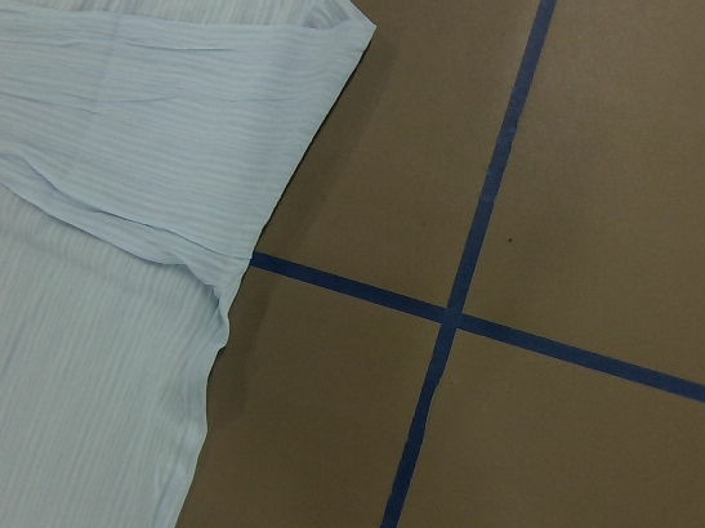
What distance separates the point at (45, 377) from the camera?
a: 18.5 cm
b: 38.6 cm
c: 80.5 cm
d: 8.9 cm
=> b: 38.6 cm
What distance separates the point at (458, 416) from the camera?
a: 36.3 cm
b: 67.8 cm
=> a: 36.3 cm
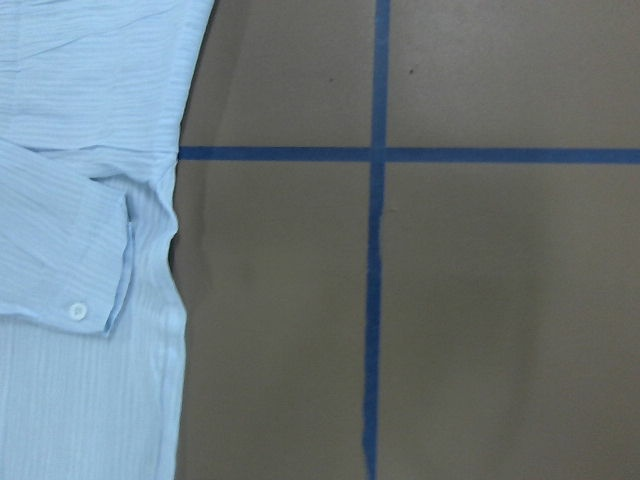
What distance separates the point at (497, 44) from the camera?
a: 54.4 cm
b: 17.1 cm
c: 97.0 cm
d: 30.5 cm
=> d: 30.5 cm
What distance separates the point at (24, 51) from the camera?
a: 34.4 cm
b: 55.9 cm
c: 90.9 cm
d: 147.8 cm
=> a: 34.4 cm
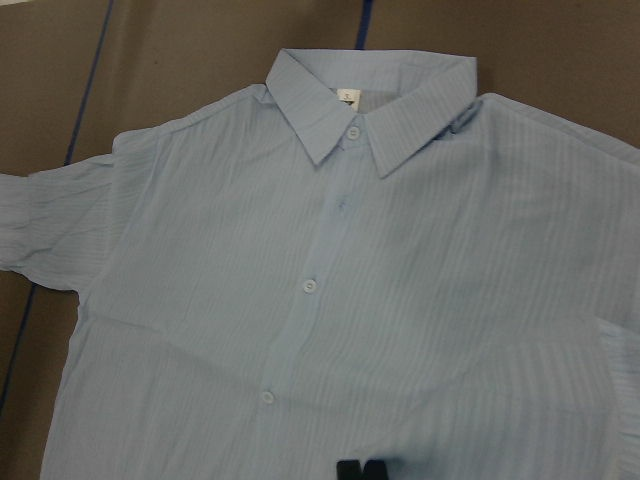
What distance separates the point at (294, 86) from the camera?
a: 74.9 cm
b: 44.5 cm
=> b: 44.5 cm
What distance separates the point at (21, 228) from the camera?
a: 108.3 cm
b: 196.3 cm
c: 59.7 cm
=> c: 59.7 cm
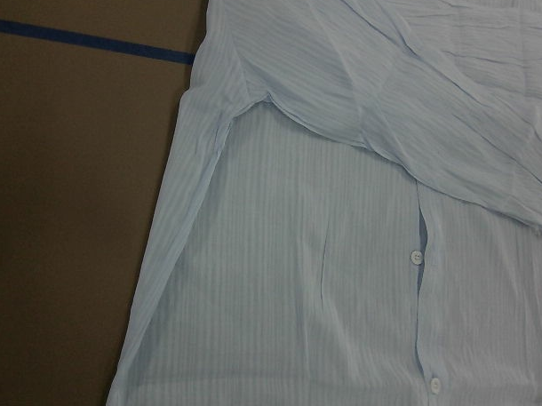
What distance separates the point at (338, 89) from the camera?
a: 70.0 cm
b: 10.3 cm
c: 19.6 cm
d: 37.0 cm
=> d: 37.0 cm
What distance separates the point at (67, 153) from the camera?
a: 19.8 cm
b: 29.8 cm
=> b: 29.8 cm
